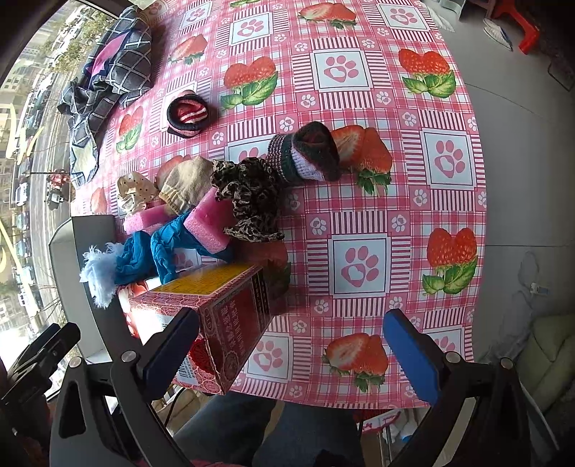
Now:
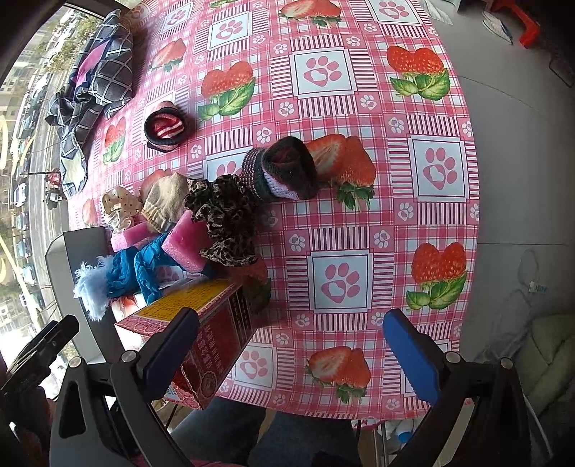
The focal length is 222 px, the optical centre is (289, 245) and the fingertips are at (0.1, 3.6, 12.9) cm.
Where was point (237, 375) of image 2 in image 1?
[250, 368]
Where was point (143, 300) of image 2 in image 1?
[158, 282]
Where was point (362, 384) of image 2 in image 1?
[380, 371]
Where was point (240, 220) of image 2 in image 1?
[265, 199]
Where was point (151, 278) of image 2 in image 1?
[169, 258]
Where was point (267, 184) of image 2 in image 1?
[294, 165]
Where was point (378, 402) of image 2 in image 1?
[396, 390]
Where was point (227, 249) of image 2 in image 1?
[254, 225]
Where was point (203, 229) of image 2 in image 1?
[228, 207]
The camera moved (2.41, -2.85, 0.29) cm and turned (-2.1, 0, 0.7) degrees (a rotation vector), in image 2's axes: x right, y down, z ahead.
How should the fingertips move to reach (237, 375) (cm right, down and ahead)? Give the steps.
Match in image 1: (250, 368)
Lens distortion: too large to triangulate
Depth ~ 29.0 cm
Right of the camera ~ -8.0 cm
Down from the camera ~ 19.9 cm
Offset = (right, down, depth) - fingertips = (-8.0, 19.9, 29.0) - (0.1, 3.6, 12.9) = (-8.1, 16.3, 16.1) cm
Would the fingertips close on that exact spot? no
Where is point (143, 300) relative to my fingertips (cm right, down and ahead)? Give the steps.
Match in image 1: (158, 282)
Lens distortion: too large to triangulate
Depth ~ 23.7 cm
Right of the camera ~ -19.0 cm
Down from the camera ~ 7.2 cm
Offset = (right, down, depth) - fingertips = (-19.0, 7.2, 23.7) - (0.1, 3.6, 12.9) = (-19.1, 3.6, 10.8) cm
Would the fingertips close on that exact spot? no
